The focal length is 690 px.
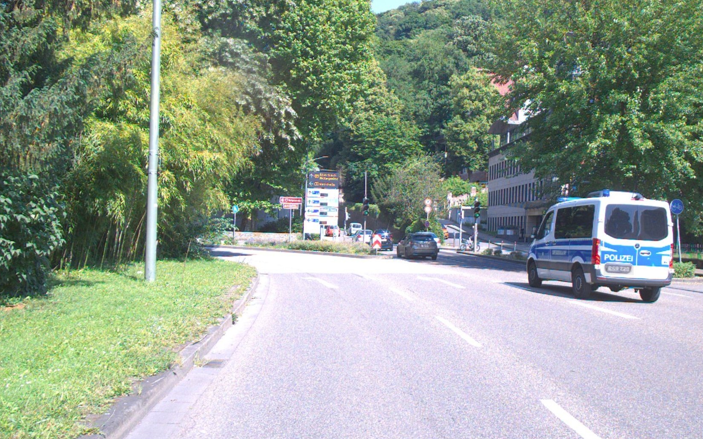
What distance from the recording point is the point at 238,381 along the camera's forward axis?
6.88 metres

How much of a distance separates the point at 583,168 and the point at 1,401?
87.8ft

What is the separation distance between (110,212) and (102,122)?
3123 mm

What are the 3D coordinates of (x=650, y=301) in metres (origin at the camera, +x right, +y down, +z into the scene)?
(7.18, 1.88, 16.25)

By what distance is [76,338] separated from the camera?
7841 mm

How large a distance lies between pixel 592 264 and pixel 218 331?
9.69 metres

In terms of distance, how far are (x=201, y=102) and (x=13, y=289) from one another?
524 inches

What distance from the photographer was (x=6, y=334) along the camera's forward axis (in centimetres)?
819

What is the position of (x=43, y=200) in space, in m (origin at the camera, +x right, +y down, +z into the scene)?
(-4.85, -0.28, 10.98)

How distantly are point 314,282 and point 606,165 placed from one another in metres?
16.5

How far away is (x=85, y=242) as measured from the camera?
17.1 metres

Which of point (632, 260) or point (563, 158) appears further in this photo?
point (563, 158)

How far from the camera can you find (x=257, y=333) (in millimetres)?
9931

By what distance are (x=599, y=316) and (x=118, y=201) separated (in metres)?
11.0

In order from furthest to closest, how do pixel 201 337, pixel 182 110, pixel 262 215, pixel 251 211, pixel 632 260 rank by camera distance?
pixel 262 215 > pixel 251 211 > pixel 182 110 > pixel 632 260 > pixel 201 337

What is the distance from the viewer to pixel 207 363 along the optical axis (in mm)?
7808

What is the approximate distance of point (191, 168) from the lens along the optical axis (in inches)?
860

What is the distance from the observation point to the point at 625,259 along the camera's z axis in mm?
14771

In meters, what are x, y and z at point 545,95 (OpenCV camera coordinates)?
(8.13, -4.95, 28.60)

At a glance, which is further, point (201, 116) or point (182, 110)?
point (201, 116)

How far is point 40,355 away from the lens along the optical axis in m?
6.73

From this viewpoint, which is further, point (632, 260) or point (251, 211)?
point (251, 211)

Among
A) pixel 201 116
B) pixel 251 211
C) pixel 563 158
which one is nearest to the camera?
pixel 201 116
